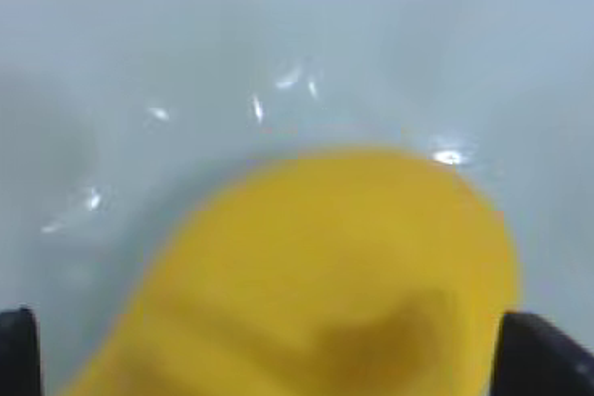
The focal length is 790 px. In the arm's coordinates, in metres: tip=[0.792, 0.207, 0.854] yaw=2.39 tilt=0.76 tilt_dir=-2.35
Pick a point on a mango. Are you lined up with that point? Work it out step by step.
Mango: pixel (295, 346)
Where the gripper would land, going straight down: (257, 376)
Offset right in the picture ~ 0.007 m
Offset up in the picture ~ 0.005 m
Picture right, in the arm's axes = (cos(yaw), sin(yaw)) = (cos(2.39), sin(2.39)) = (-0.731, 0.683)
Picture up, in the arm's axes = (-sin(yaw), cos(yaw)) = (-0.683, -0.731)
Move = offset right * picture right + offset up * picture up = 0.007 * (-0.731, 0.683) + 0.005 * (-0.683, -0.731) = (-0.009, 0.001) m
Goal = tip + move = (0.792, 0.207) + (-0.009, 0.001) = (0.783, 0.208) m
Distance to move = sqrt((-0.009)**2 + 0.001**2) = 0.009 m
Lined up (within 0.02 m)? 0.009 < 0.02, so yes
